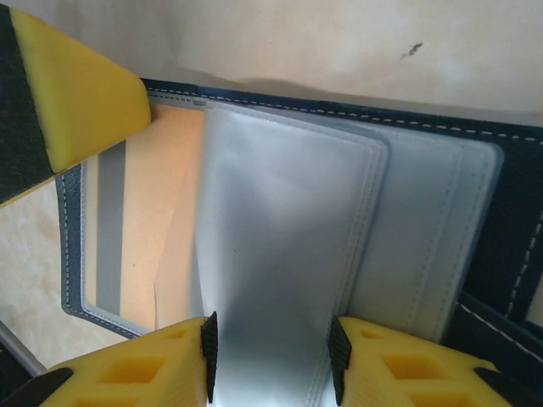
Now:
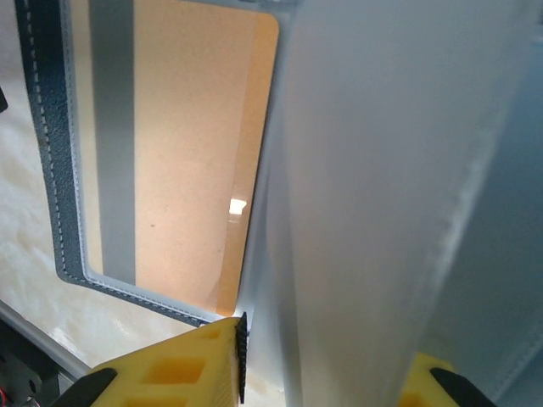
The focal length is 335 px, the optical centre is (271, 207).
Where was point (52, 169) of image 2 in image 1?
[66, 220]
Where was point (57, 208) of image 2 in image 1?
[67, 251]
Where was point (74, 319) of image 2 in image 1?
hidden
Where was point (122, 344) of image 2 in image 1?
hidden
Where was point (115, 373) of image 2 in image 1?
on the gripper
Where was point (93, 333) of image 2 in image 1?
hidden
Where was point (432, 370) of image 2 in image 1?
on the gripper
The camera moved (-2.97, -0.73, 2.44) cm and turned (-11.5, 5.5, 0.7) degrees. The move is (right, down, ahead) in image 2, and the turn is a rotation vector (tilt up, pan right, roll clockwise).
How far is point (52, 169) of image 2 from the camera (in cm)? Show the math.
In image 1: (66, 220)
Lens distortion: small
Without the rotation = (66, 220) rotated by (11.5, -5.5, -0.7) degrees = (16, 154)
Disparity in x = 16 - 52 = -36 px
Pixels from centre = 16 - 271 = -255 px
Depth = (focal length * move right - pixels from centre * move ahead) / disparity = (335 * (-2.97) - (-255) * 2.44) / (-36) = (-994.95 - (-622.2)) / (-36) = -372.75 / (-36) = 10.4 cm
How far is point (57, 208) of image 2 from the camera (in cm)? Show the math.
In image 1: (67, 251)
Lens distortion: small
Without the rotation = (67, 251) rotated by (11.5, -5.5, -0.7) degrees = (22, 187)
Disparity in x = 22 - 57 = -35 px
Pixels from centre = 22 - 271 = -249 px
Depth = (focal length * move right - pixels from centre * move ahead) / disparity = (335 * (-2.97) - (-249) * 2.44) / (-35) = (-994.95 - (-607.56)) / (-35) = -387.39 / (-35) = 11.1 cm
